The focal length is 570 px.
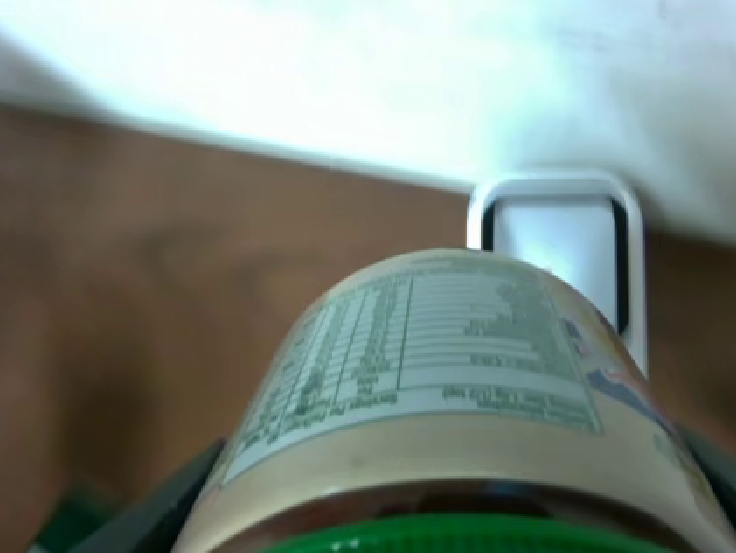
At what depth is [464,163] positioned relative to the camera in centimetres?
36.7

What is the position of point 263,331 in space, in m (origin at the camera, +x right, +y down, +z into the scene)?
(-0.068, 0.037, 0.389)

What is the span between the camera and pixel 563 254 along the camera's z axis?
0.287 meters

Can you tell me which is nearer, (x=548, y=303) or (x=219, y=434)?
(x=548, y=303)

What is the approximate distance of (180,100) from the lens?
1.420ft

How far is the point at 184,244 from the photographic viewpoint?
0.438m

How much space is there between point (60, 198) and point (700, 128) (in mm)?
470

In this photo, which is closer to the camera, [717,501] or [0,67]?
[717,501]

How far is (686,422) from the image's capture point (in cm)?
29.8

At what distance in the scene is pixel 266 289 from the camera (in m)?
0.403

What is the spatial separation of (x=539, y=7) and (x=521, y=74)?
0.041 metres

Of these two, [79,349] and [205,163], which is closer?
[79,349]

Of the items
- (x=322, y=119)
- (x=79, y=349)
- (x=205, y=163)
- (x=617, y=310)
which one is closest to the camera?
(x=617, y=310)

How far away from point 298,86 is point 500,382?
330 millimetres

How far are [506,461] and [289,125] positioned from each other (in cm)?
37.8

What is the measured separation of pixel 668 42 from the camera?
0.755ft

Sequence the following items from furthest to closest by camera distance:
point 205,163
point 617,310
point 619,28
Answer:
point 205,163
point 617,310
point 619,28

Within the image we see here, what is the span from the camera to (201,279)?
42.0 centimetres

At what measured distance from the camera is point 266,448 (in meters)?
0.068

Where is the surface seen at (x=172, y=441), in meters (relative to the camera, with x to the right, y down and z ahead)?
(-0.119, 0.102, 0.368)

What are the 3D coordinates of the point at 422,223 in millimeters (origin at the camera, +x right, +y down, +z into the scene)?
(39, -38, 398)

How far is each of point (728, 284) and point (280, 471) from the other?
35.1cm

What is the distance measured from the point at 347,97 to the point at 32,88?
0.309 m
